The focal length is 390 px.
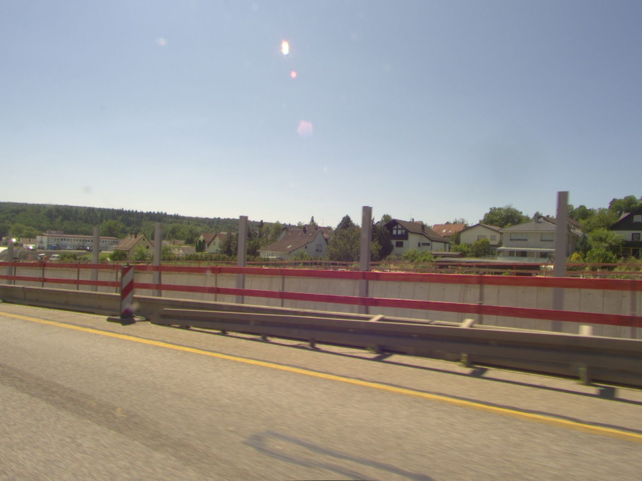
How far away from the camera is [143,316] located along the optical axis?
8884mm

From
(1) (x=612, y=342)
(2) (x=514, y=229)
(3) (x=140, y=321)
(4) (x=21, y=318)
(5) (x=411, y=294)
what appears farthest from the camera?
(2) (x=514, y=229)

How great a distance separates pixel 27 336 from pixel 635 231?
81.7m

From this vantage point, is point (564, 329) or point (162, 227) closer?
point (564, 329)

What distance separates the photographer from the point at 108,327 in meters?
7.91

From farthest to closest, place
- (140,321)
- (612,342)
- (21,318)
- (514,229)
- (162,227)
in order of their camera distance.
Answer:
(514,229), (612,342), (162,227), (21,318), (140,321)

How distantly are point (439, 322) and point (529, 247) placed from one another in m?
45.5

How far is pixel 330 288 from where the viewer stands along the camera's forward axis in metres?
37.7

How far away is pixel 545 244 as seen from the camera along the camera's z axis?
66047mm

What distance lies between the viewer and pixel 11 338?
691 centimetres

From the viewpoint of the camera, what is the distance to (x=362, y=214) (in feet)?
37.7

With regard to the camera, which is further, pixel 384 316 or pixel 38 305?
pixel 384 316

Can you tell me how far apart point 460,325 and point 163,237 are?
22771mm

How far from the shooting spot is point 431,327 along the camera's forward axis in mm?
31311

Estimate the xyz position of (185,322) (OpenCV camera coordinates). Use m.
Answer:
(-2.67, 1.56, 7.83)

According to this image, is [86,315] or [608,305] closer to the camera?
[86,315]

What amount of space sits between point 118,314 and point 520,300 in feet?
88.9

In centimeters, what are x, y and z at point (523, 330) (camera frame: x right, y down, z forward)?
(1443, 620, 2769)

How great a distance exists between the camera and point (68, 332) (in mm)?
7383

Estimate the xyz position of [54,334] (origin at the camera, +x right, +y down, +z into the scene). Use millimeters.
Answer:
(-4860, 1642, 7270)

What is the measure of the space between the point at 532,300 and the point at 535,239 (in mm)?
45067

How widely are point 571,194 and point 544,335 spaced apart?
2194 centimetres

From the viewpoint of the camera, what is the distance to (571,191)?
344 inches
